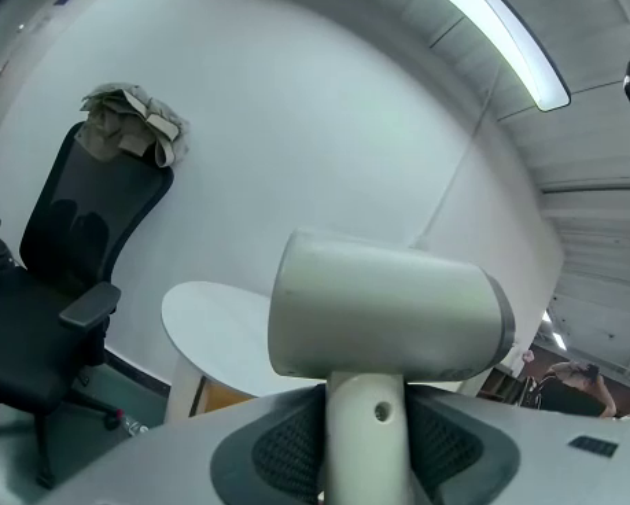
How far from the camera would you say the point at x=498, y=244 is? Approximately 107.9cm
What's the depth to the hair dryer seen at x=385, y=308? Approximately 7.9cm
Does the point at x=420, y=309 appear deeper in the image than the point at x=379, y=125? Nope
So which is further, the point at x=185, y=203 or the point at x=492, y=202? The point at x=492, y=202
